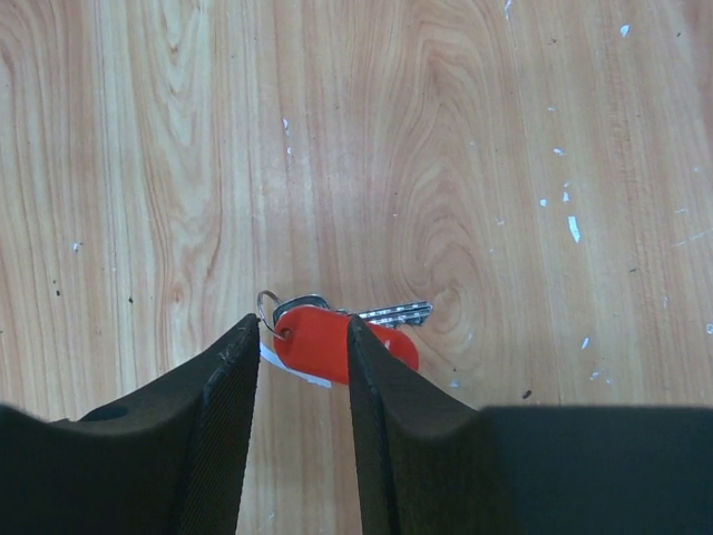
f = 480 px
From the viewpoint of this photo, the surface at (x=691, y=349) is 16.5 centimeters away.
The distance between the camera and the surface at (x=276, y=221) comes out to 16.4 centimeters.
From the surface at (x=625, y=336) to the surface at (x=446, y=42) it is 11.6 centimeters.
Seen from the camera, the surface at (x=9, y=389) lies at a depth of 16.0 centimeters.
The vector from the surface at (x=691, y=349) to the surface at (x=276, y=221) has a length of 14.4 centimeters.
